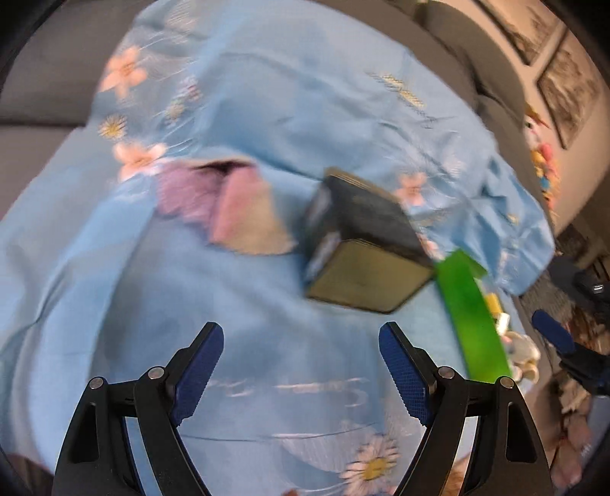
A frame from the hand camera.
the depth at the point at 201,451, in cm?
=> 11.3 cm.
Tell me how far into the scene the point at 479,288 sits, measured from the camera. Answer in cm.
=> 29.7 cm.
If you measured from the camera, would the point at 271,175 or the point at 251,343 be closer?
=> The point at 251,343.
Pick the farther one: the point at 150,272 or the point at 410,371.
=> The point at 150,272.
how far away is the point at 200,287 from the camera in this shot
Answer in cm.
=> 19.8 cm.
Measure the straight-line distance from the point at 479,288 to the point at 271,175. Answer in cm.
=> 39.1 cm.
